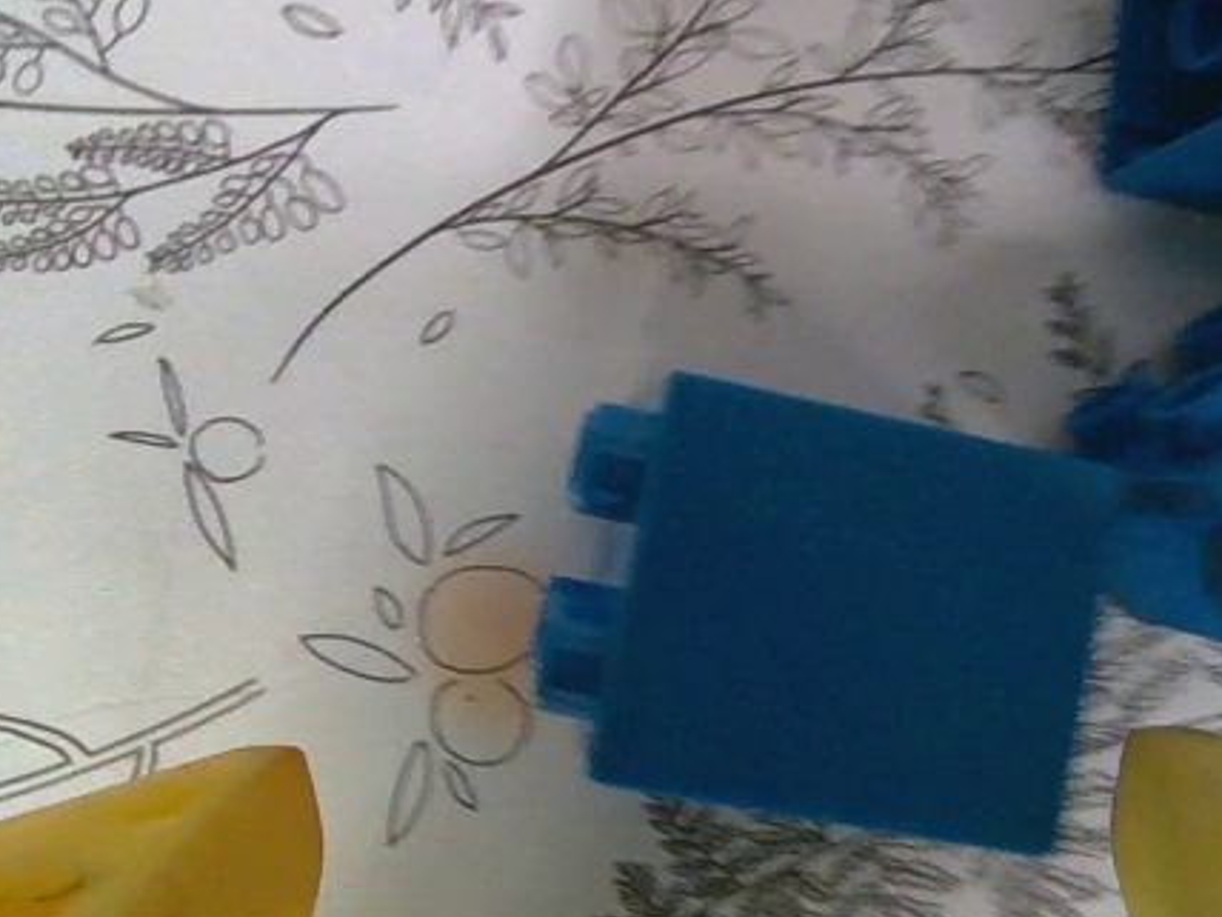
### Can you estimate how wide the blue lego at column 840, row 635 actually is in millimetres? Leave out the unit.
37

